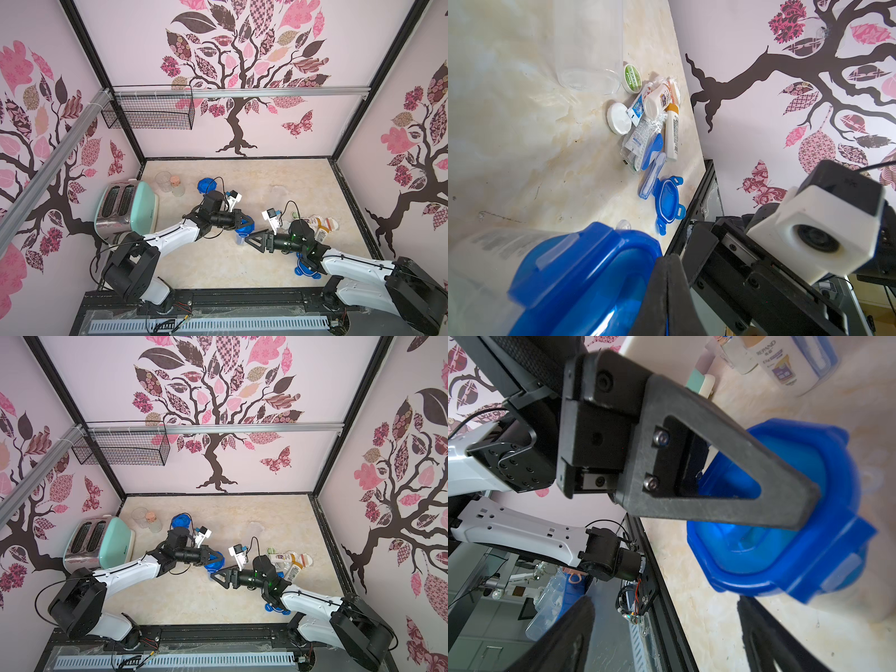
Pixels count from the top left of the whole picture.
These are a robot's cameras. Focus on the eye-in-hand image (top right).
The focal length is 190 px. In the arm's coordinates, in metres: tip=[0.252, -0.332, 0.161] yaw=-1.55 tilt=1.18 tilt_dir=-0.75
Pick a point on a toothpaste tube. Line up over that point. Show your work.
Toothpaste tube: at (636, 110)
Where the gripper would land: (645, 264)
Offset right in the picture ≈ 0.129 m, after correcting for the viewing angle (in raw pixels, the point is left of the landing spot)
Offset up in the picture ≈ 0.181 m
Picture right, in the arm's axes = (cos(yaw), sin(yaw)) = (cos(-1.55), sin(-1.55)) = (0.021, -1.000)
Picture up, in the arm's axes = (-sin(yaw), cos(yaw)) = (1.000, 0.021)
Move = offset right * picture right + offset up * picture up = 0.129 * (0.021, -1.000) + 0.181 * (1.000, 0.021) = (0.184, -0.125) m
New position = tip + move = (0.252, -0.332) + (0.184, -0.125) = (0.436, -0.457) m
Distance to move = sqrt(0.184^2 + (-0.125)^2) = 0.222 m
Lined up to begin with (within 0.02 m)? 0.222 >= 0.02, so no
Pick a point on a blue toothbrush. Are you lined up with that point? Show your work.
Blue toothbrush: at (652, 174)
Where the gripper would land: (645, 264)
Offset right in the picture ≈ 0.189 m
Offset up in the picture ≈ 0.089 m
Picture right, in the arm's axes = (cos(yaw), sin(yaw)) = (cos(-1.55), sin(-1.55)) = (0.021, -1.000)
Picture up, in the arm's axes = (-sin(yaw), cos(yaw)) = (1.000, 0.021)
Move = offset right * picture right + offset up * picture up = 0.189 * (0.021, -1.000) + 0.089 * (1.000, 0.021) = (0.093, -0.187) m
New position = tip + move = (0.252, -0.332) + (0.093, -0.187) = (0.345, -0.519) m
Distance to move = sqrt(0.093^2 + (-0.187)^2) = 0.209 m
Lined up (within 0.02 m)? 0.209 >= 0.02, so no
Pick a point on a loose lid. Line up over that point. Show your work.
Loose lid: at (667, 200)
Where the gripper would land: (645, 264)
Offset right in the picture ≈ 0.265 m
Offset up in the picture ≈ 0.049 m
Picture right, in the arm's axes = (cos(yaw), sin(yaw)) = (cos(-1.55), sin(-1.55)) = (0.021, -1.000)
Picture up, in the arm's axes = (-sin(yaw), cos(yaw)) = (1.000, 0.021)
Move = offset right * picture right + offset up * picture up = 0.265 * (0.021, -1.000) + 0.049 * (1.000, 0.021) = (0.055, -0.264) m
New position = tip + move = (0.252, -0.332) + (0.055, -0.264) = (0.307, -0.596) m
Distance to move = sqrt(0.055^2 + (-0.264)^2) = 0.270 m
Lined up to begin with (within 0.02 m)? 0.270 >= 0.02, so no
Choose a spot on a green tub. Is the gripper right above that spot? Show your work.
Green tub: at (632, 78)
Where the gripper would land: (645, 264)
Offset right in the picture ≈ 0.122 m, after correcting for the viewing angle (in raw pixels, the point is left of the landing spot)
Offset up in the picture ≈ 0.237 m
Picture right, in the arm's axes = (cos(yaw), sin(yaw)) = (cos(-1.55), sin(-1.55)) = (0.021, -1.000)
Picture up, in the arm's axes = (-sin(yaw), cos(yaw)) = (1.000, 0.021)
Move = offset right * picture right + offset up * picture up = 0.122 * (0.021, -1.000) + 0.237 * (1.000, 0.021) = (0.240, -0.117) m
New position = tip + move = (0.252, -0.332) + (0.240, -0.117) = (0.492, -0.449) m
Distance to move = sqrt(0.240^2 + (-0.117)^2) = 0.267 m
Lined up (within 0.02 m)? 0.267 >= 0.02, so no
